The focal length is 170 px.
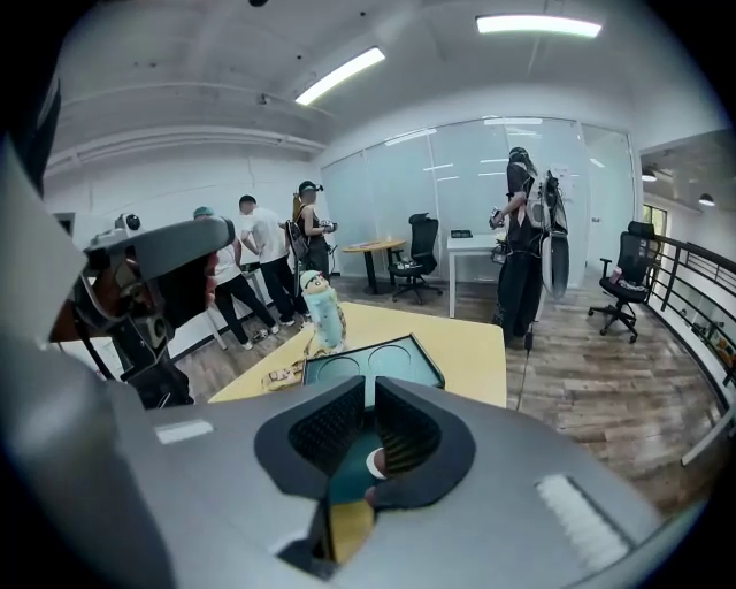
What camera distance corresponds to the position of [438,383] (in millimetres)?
244

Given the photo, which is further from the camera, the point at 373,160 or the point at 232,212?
the point at 373,160

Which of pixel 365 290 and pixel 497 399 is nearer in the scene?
pixel 497 399

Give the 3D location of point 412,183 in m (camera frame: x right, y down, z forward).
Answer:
(0.581, -1.557, 2.217)

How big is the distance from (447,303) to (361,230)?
76.76 inches

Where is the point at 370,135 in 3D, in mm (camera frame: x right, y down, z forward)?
(-15, -2479, 2183)

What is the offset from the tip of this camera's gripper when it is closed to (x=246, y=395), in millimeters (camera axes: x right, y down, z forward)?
(-290, 192, 214)

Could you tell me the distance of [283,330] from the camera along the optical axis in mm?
1945

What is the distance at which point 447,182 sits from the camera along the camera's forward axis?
77.62 inches

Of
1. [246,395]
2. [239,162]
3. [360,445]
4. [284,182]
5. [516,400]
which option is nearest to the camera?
[360,445]

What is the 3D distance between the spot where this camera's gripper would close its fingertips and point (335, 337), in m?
0.358

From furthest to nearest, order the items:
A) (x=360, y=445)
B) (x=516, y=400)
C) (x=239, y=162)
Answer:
1. (x=239, y=162)
2. (x=516, y=400)
3. (x=360, y=445)

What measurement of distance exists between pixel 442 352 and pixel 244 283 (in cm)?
195.2

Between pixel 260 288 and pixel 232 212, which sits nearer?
pixel 232 212

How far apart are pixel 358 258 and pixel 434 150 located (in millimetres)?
2138

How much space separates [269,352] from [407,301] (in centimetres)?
166.4

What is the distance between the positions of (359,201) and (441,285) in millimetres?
1939

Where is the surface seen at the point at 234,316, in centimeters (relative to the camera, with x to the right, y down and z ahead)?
(-147.2, 26.9, 155.4)

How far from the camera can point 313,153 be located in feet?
9.296

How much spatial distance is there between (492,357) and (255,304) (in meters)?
2.100

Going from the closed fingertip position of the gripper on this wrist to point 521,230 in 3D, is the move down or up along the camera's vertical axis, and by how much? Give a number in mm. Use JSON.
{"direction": "up", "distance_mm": 429}

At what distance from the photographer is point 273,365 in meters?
0.415

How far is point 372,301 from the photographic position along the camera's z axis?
226.7 centimetres

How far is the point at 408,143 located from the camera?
6.506ft

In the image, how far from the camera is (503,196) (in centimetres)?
168.1

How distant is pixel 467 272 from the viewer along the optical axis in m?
2.320

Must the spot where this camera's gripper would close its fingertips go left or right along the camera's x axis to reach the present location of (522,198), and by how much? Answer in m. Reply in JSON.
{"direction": "right", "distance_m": 0.906}
